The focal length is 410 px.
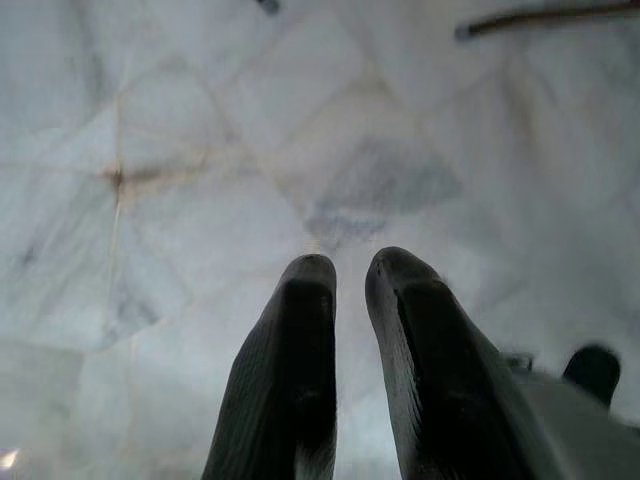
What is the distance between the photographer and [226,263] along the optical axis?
2.355 ft

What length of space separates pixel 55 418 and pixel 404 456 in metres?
0.888

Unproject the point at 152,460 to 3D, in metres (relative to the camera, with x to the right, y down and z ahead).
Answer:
(-0.300, 0.386, 0.715)

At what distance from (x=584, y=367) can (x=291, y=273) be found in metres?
0.701

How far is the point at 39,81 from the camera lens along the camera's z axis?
2.698ft

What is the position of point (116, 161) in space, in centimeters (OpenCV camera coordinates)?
(-39.0, -15.5, 76.5)

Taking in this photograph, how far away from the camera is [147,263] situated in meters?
0.734

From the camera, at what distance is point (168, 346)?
721 millimetres

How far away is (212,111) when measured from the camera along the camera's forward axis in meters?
0.748

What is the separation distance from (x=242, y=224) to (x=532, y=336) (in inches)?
20.60

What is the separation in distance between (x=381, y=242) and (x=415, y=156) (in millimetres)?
161

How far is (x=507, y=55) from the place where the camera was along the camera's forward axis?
78.7 centimetres

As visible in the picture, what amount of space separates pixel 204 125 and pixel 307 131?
19.4cm

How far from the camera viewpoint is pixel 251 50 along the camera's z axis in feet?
2.507

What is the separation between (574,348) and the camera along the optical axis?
2.127 ft

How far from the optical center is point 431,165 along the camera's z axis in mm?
696

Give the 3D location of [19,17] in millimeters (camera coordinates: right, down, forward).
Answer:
(-630, -472, 840)

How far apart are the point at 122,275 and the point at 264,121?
1.255 ft
